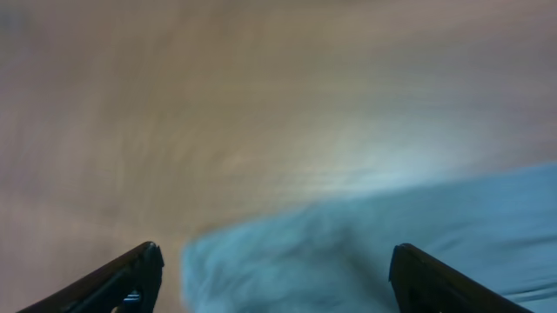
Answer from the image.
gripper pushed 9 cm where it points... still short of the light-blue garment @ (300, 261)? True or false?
True

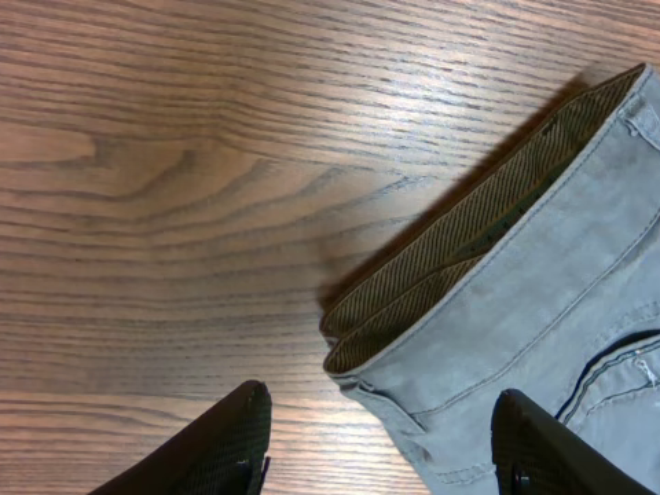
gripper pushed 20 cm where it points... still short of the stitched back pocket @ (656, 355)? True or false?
False

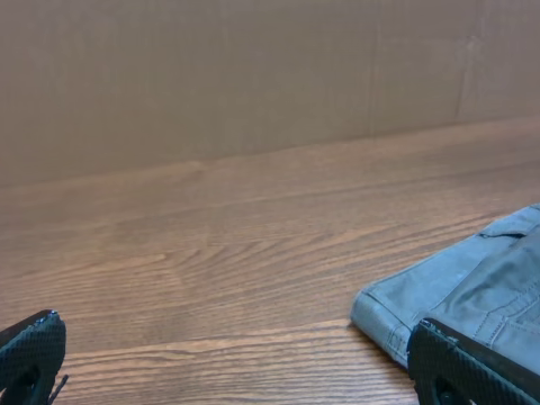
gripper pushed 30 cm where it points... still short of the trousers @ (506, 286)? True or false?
False

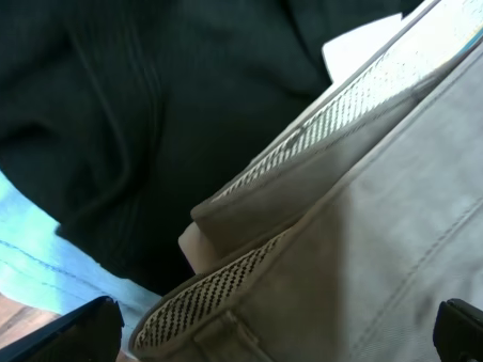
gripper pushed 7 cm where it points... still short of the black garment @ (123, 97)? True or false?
False

